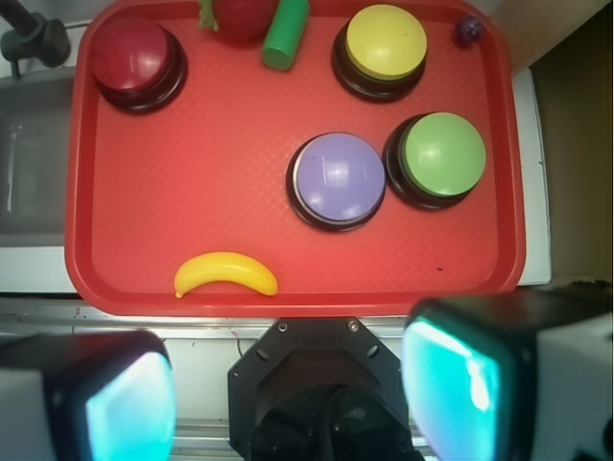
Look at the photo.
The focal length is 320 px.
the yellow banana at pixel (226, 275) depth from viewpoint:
10.2 inches
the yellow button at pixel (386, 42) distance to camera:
10.1 inches
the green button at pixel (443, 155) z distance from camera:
9.9 inches
